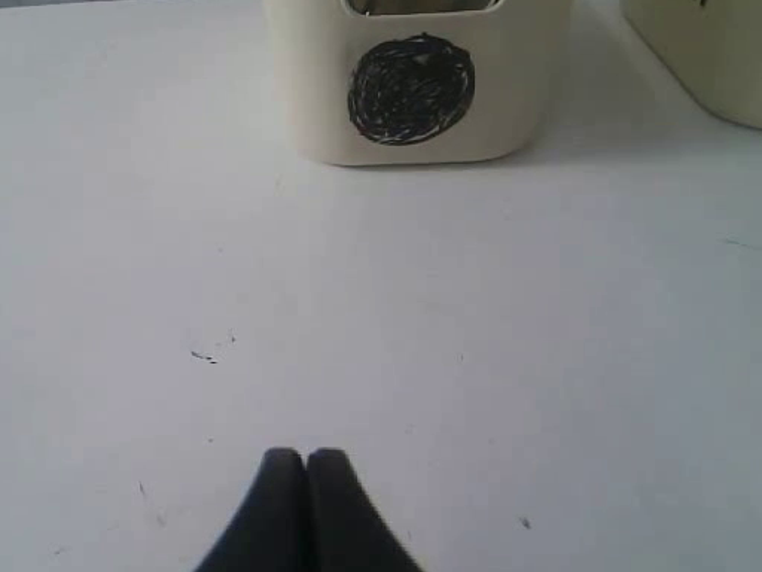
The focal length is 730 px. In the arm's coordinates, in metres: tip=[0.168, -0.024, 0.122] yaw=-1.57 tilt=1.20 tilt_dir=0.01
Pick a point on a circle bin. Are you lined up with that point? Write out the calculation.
Circle bin: pixel (417, 88)
Spot straight below the gripper: below the image
Offset right in the image ≈ 0.061 m
Offset up in the image ≈ 0.294 m
Image right, in the arm's axes = (cos(yaw), sin(yaw)) = (cos(-1.57), sin(-1.57)) = (0.001, -1.000)
Image up, in the arm's axes = (-sin(yaw), cos(yaw)) = (1.000, 0.001)
Move = offset right * image right + offset up * image up = 0.061 * (0.001, -1.000) + 0.294 * (1.000, 0.001) = (0.294, -0.061) m
New position = tip + move = (0.168, -0.024) + (0.294, -0.061) = (0.462, -0.085) m
Distance to move = sqrt(0.294^2 + (-0.061)^2) = 0.300 m
Lined up (within 0.02 m)? 0.300 >= 0.02, so no
